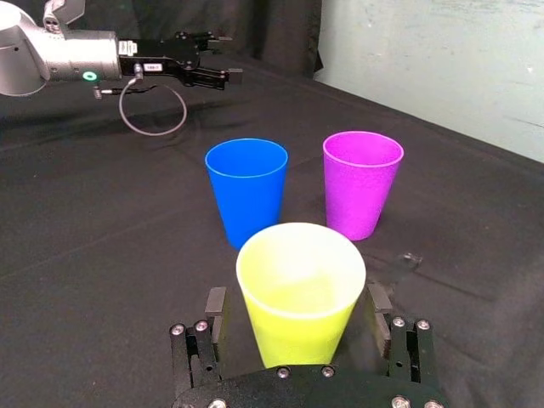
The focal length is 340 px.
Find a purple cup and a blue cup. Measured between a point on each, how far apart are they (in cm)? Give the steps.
Purple cup: at (361, 182), depth ≈ 25.4 cm
Blue cup: at (246, 192), depth ≈ 24.1 cm
Offset across the image ≈ 8.6 cm
Depth offset = 25.4 - 24.1 = 1.3 cm
Total distance = √(offset across the image² + depth offset²) = √(8.6² + 1.3²) = 8.7 cm
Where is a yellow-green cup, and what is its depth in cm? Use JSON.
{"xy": [300, 302], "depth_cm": 20.3}
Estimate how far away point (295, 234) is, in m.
0.189
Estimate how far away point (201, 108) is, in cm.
56.9
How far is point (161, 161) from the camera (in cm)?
42.1
